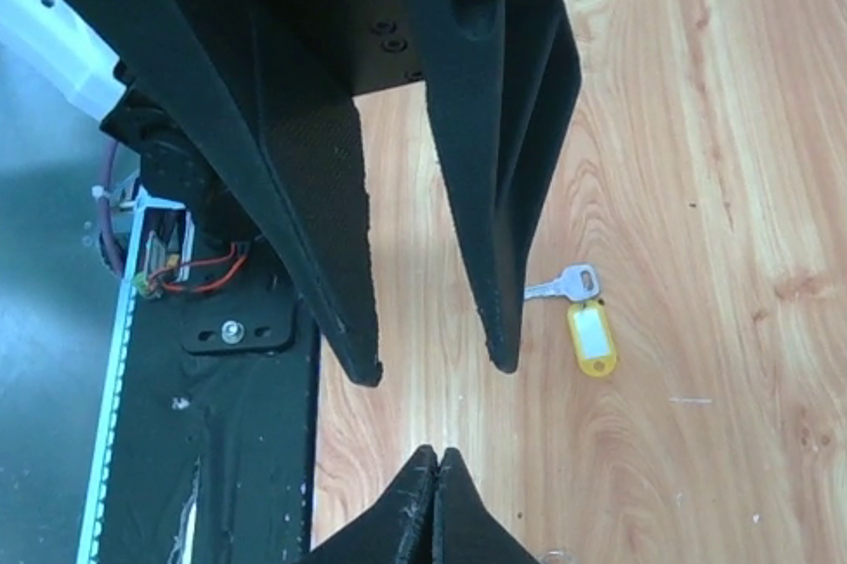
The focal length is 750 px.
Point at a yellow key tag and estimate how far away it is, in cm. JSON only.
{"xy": [589, 313], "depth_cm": 43.7}
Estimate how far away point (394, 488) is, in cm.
11.6
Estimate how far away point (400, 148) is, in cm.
50.0
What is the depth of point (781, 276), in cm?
43.6
